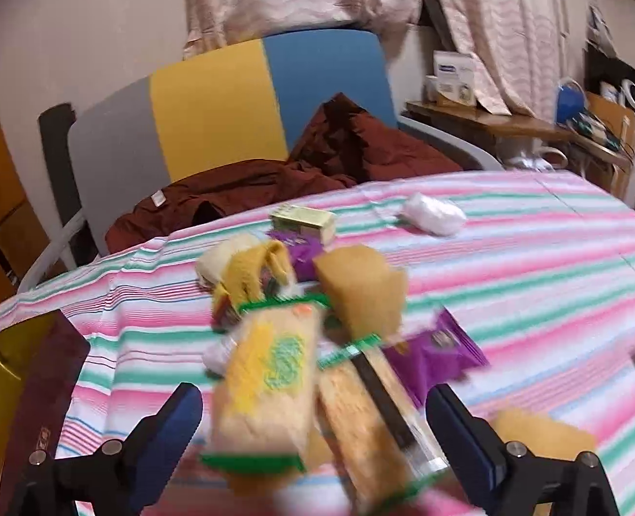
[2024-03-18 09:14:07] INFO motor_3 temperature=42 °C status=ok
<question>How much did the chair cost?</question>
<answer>I can't tell the chair's price from a photo.</answer>
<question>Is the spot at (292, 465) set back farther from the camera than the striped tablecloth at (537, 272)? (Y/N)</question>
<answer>N.</answer>
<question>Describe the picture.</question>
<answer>A two-fingered black gripper is held over a pile of wrapped packets and other small items on a striped tablecloth, with a chair draped in a reddish-brown garment behind the table.</answer>
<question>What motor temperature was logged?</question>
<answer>42 °C</answer>
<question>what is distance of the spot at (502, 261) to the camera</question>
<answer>It's 269 mm away.</answer>
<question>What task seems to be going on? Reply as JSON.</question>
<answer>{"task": "picking up items from a table with a gripper"}</answer>
